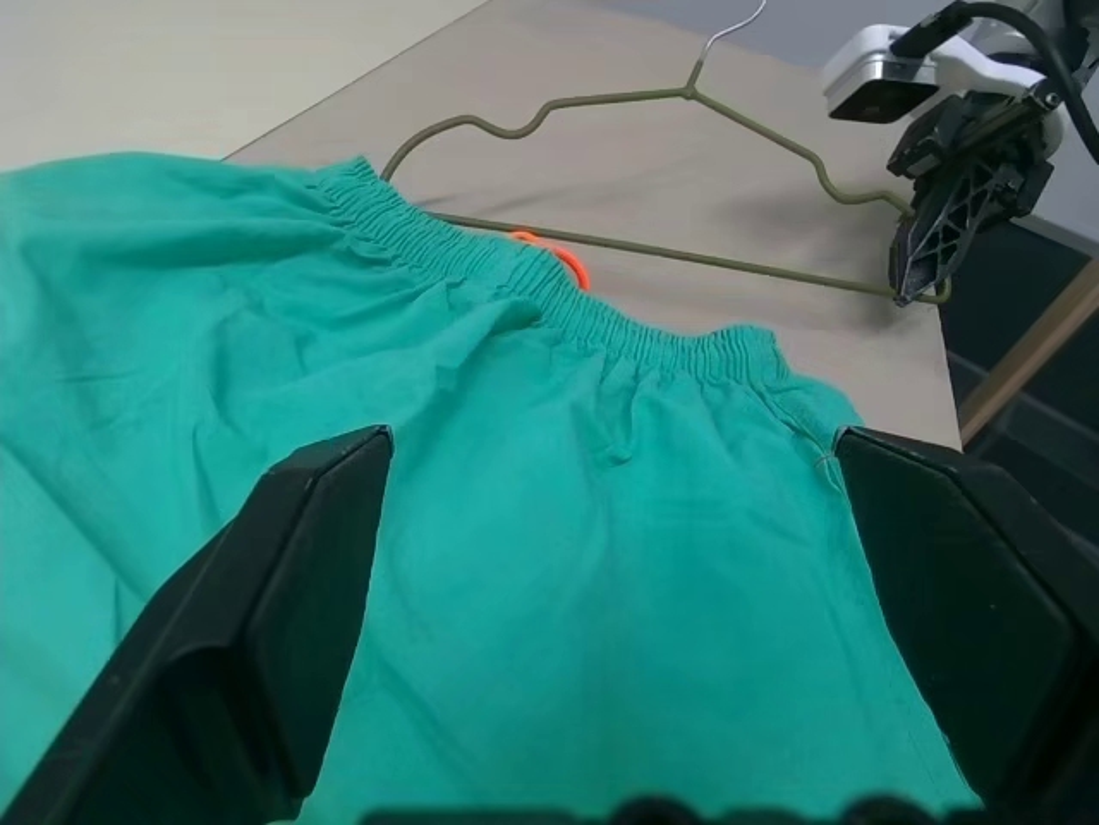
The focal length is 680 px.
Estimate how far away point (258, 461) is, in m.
0.208
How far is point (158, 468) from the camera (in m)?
0.201
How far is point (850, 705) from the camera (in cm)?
19.3
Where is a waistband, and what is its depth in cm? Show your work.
Location: (440, 250)
Opposite edges: (318, 187), (778, 381)
Span in the image = √((778 − 318)² + (381 − 187)²) = 499 px
True span ≈ 21.1 cm
Depth = focal length × true span / span in the image = 680 × 21.1 / 499 = 28.8 cm
